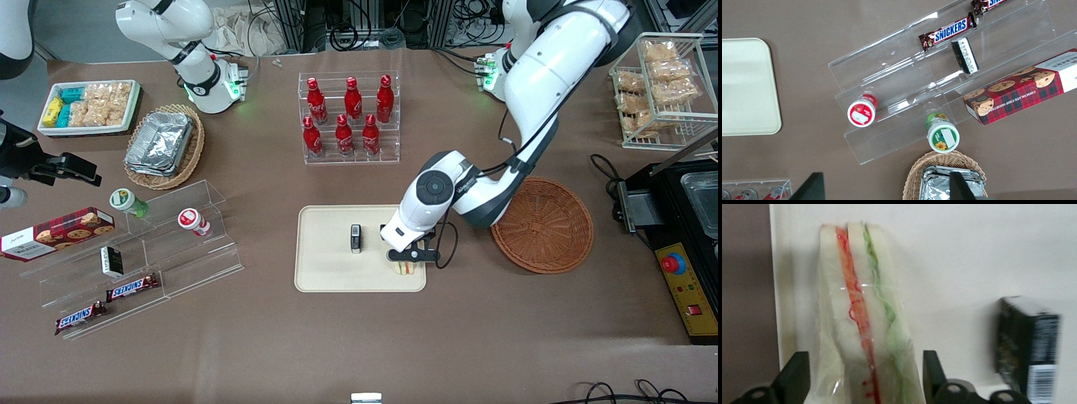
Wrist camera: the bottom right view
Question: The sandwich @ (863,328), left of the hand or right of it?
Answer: left

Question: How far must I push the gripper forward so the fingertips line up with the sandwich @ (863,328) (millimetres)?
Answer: 16

